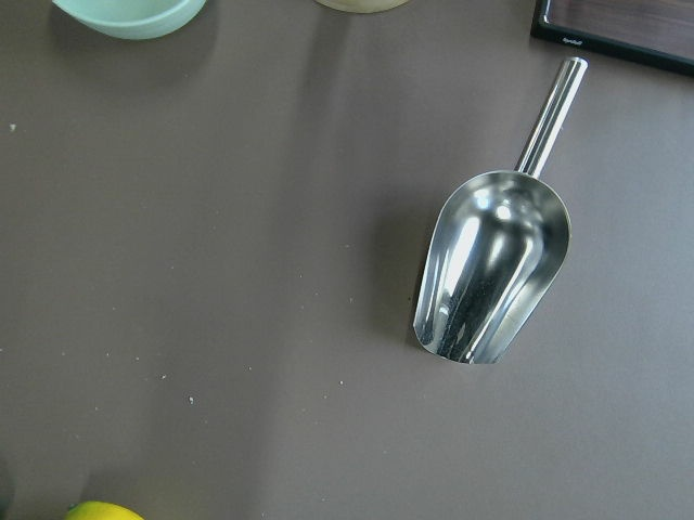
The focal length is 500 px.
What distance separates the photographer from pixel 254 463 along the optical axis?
374 millimetres

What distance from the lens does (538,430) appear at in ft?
1.26

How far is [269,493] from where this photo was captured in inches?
14.66

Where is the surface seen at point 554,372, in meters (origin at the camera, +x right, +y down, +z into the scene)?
(0.161, 0.089, 0.391)

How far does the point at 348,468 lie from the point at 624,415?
8.57 inches

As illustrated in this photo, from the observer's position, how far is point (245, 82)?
406 mm

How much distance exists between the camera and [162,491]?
1.211ft

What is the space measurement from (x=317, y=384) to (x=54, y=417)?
19.6 cm

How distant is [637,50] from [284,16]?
290 mm

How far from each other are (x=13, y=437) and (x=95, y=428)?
0.197 ft

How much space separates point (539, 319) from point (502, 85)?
19.4 centimetres

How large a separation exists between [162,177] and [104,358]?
14.5cm

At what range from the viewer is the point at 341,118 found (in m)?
0.41

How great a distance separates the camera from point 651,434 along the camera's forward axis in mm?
389

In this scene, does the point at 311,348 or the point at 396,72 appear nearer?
the point at 311,348

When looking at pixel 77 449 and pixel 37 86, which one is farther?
pixel 37 86

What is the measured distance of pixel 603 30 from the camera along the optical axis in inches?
16.29

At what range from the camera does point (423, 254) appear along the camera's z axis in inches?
15.63

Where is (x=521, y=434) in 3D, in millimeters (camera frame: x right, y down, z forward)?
(133, 136, 385)

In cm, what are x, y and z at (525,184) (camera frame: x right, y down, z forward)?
(12.6, -5.3, 35.8)
